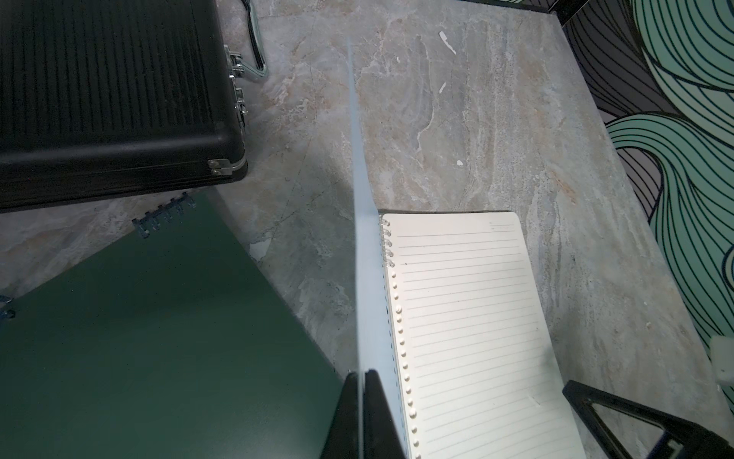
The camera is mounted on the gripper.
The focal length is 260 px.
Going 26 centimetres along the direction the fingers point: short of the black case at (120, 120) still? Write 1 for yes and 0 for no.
0
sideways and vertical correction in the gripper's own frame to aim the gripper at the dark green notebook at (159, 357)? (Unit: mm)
Left: 146 millimetres and down: 70 millimetres.
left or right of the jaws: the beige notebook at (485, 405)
Right.
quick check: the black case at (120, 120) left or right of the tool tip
Left.
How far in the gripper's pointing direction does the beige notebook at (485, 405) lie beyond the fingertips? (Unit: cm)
8.5 centimetres.
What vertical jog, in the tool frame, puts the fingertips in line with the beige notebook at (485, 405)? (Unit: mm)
Down: 158 millimetres.
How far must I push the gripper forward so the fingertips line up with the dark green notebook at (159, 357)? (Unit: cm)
6.4 centimetres.
